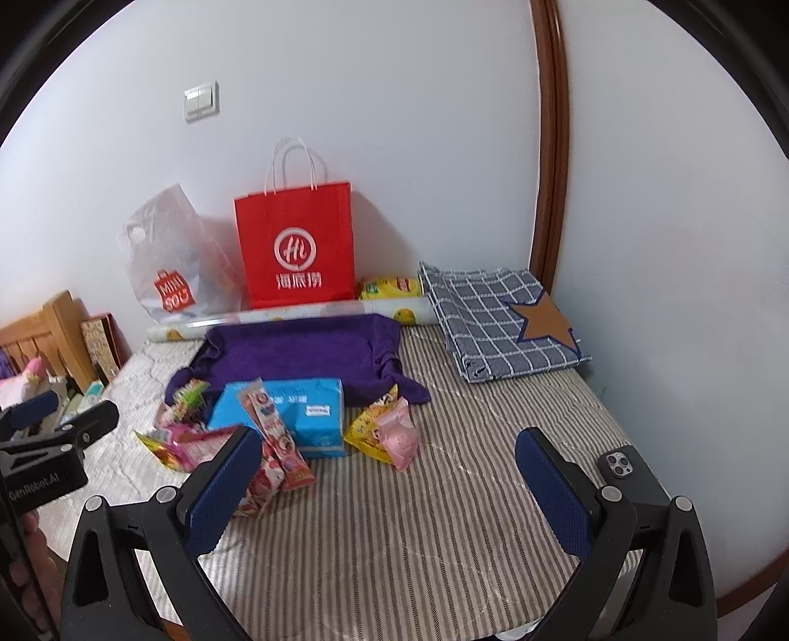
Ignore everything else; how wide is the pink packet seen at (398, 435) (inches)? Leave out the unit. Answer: 1.6
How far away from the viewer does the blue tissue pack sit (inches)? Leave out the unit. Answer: 12.8
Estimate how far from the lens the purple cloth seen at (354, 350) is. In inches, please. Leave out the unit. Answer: 20.3
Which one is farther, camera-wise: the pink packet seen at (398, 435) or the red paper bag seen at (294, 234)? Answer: red paper bag
